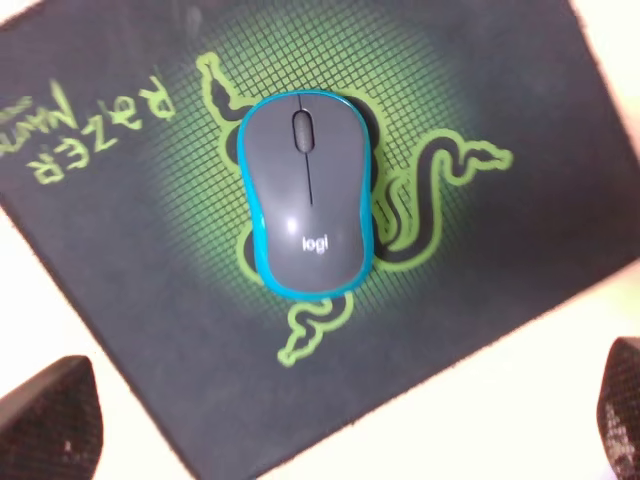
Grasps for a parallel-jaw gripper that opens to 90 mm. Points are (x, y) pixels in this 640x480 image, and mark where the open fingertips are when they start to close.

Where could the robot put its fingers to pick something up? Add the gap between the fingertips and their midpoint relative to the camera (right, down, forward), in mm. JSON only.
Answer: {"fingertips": [[225, 206], [392, 184]], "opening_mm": 80, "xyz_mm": [-5, -20, 288]}

